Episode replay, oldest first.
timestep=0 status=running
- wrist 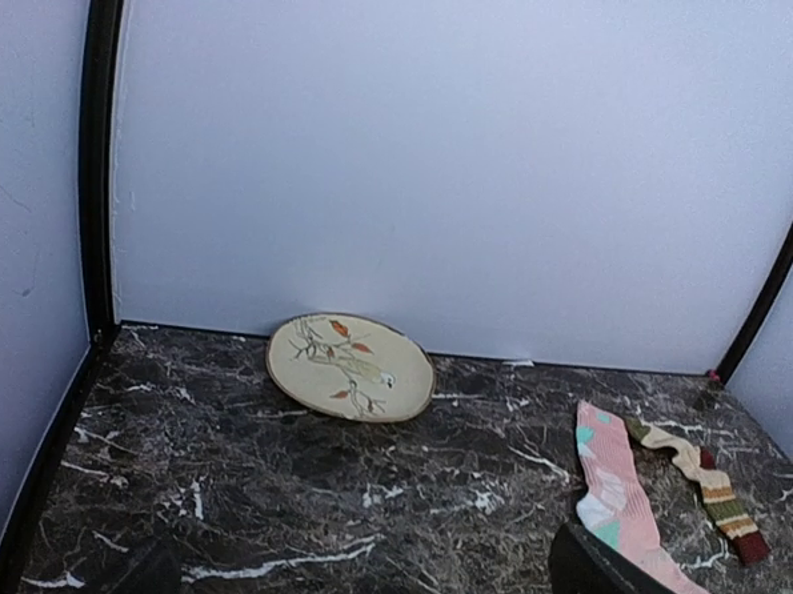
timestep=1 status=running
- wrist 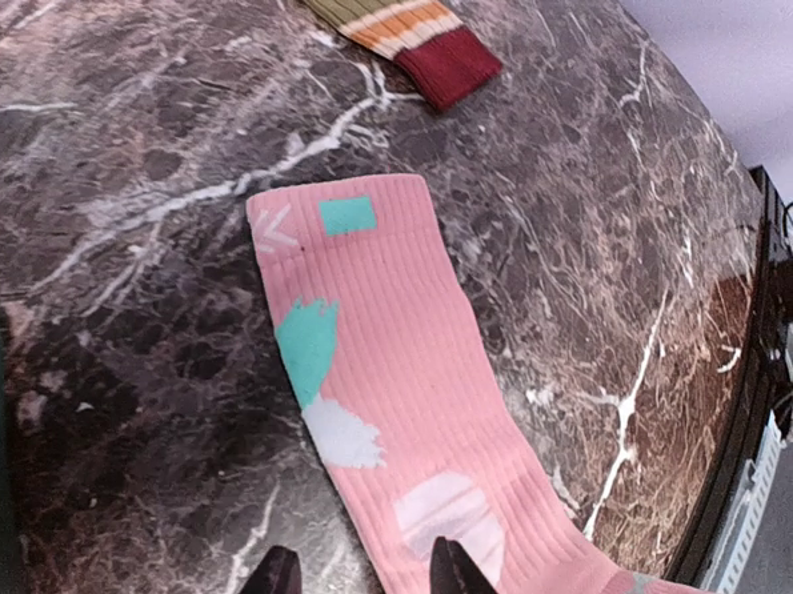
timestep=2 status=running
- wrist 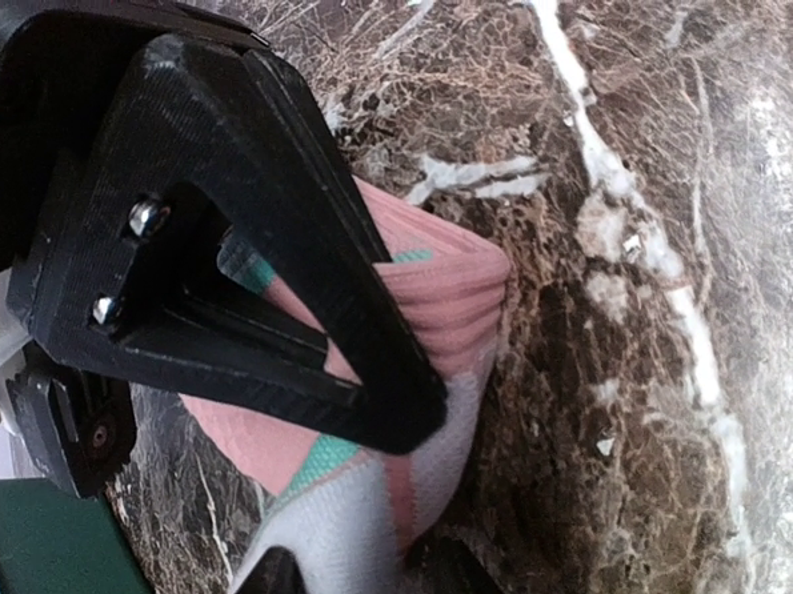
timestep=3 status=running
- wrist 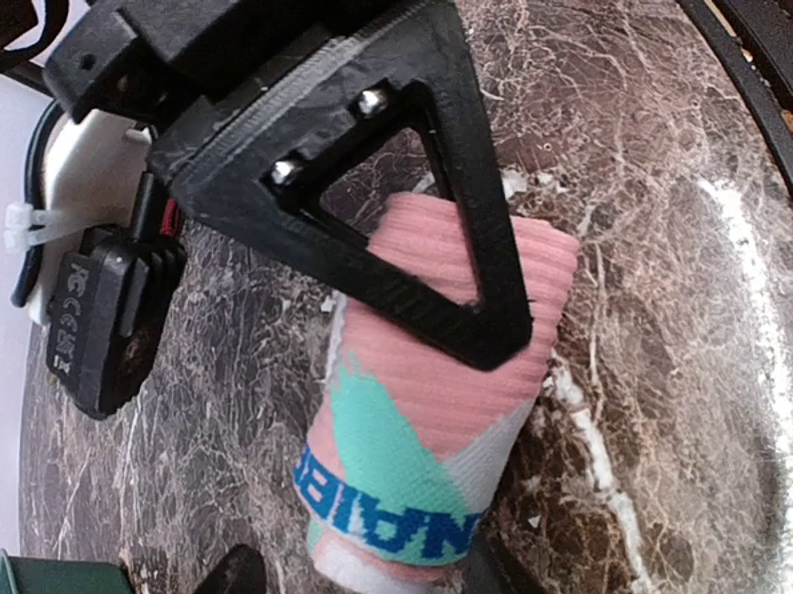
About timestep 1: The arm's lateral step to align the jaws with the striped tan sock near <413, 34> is three centimetres to the right.
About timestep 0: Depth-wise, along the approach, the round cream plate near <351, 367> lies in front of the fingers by forty-one centimetres.
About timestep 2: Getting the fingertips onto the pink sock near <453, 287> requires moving one centimetre to the right, six centimetres up and one centimetre forward.
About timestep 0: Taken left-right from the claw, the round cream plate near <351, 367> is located one centimetre to the left.
